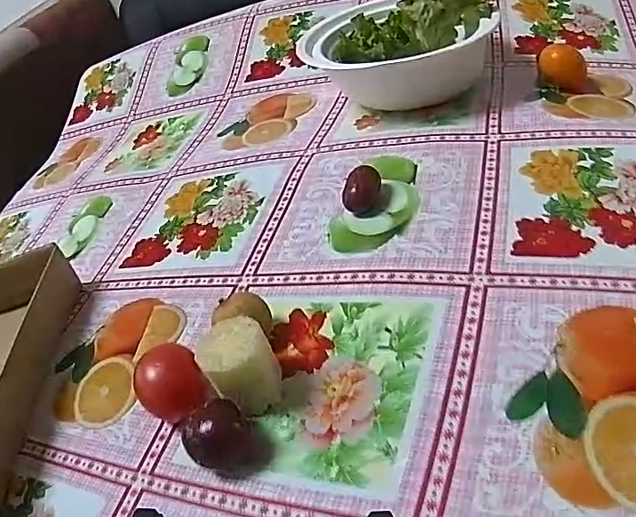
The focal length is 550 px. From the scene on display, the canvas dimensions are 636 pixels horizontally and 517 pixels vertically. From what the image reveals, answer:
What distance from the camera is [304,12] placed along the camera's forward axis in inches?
20.63

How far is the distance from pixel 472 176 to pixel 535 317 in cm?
11.1

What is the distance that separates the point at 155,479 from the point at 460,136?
0.866 ft

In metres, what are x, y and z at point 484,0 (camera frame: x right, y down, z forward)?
(0.121, -0.190, 0.351)

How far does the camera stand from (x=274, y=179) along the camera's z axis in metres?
0.362

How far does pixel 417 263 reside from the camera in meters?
0.261

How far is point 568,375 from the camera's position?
18.9cm

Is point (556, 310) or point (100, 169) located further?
point (100, 169)

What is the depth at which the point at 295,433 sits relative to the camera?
8.16 inches

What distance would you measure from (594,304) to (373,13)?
1.049 feet

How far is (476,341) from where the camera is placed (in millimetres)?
216

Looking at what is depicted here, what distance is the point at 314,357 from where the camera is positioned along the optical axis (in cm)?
23.6

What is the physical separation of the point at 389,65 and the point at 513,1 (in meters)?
0.212

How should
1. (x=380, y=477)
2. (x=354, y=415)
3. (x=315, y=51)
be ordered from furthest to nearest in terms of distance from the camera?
(x=315, y=51) > (x=354, y=415) > (x=380, y=477)

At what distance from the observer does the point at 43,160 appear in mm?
1505

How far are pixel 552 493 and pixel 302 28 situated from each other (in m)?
0.479

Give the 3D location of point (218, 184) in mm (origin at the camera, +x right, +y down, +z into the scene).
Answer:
(-69, -54, 386)

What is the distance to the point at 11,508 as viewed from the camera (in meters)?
0.217

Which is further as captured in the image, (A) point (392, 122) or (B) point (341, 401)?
(A) point (392, 122)

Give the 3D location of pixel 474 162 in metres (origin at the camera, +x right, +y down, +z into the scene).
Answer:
(0.091, -0.059, 0.310)

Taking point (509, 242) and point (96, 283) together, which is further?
point (96, 283)

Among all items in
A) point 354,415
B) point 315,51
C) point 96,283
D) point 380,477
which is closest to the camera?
point 380,477

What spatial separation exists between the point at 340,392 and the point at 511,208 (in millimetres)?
134
